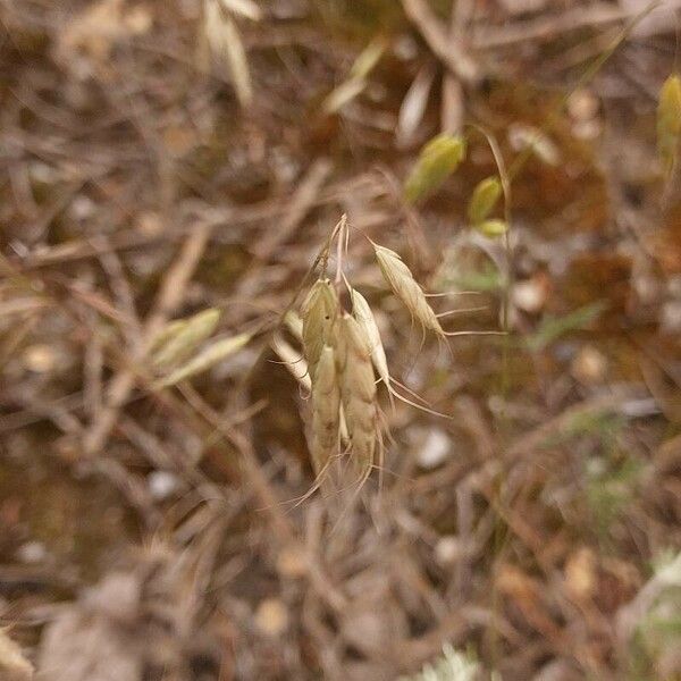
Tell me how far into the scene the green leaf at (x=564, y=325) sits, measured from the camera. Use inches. 8.1 in
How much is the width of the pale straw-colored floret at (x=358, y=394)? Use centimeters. 0.4 cm
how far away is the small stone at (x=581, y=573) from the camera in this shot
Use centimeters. 20.3 cm
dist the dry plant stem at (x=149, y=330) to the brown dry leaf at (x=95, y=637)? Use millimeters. 55 mm
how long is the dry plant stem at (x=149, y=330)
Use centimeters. 4.8 cm
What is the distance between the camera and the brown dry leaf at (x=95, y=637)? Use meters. 0.192 m
